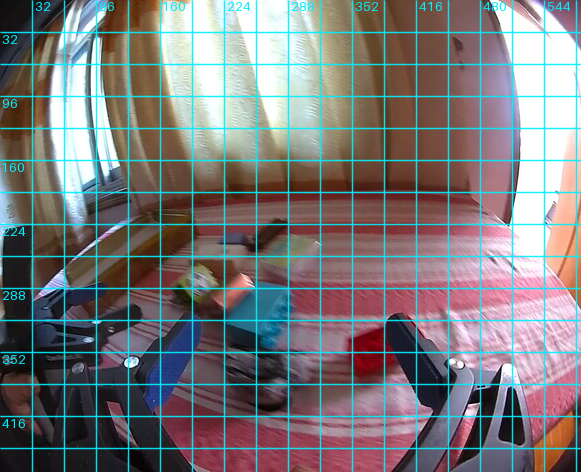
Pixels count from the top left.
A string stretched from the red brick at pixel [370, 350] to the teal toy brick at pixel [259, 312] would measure 102 mm.
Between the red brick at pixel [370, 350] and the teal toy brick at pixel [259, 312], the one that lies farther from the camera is the teal toy brick.
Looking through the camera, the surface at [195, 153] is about 528 mm away.
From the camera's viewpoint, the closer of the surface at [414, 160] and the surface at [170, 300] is the surface at [170, 300].
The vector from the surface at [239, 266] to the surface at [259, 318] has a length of 133 mm.
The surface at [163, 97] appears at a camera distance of 433 mm.
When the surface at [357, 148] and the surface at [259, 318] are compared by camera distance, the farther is the surface at [357, 148].
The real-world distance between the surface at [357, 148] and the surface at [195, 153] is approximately 429 mm.
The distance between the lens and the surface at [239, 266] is 310 mm.
